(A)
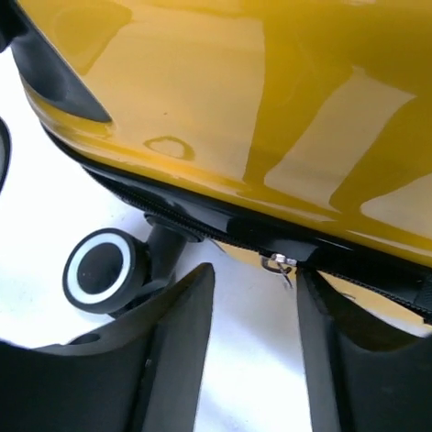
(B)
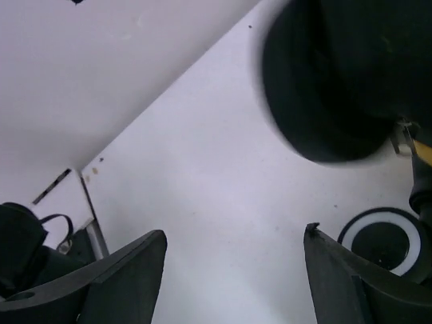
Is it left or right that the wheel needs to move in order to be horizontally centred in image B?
left

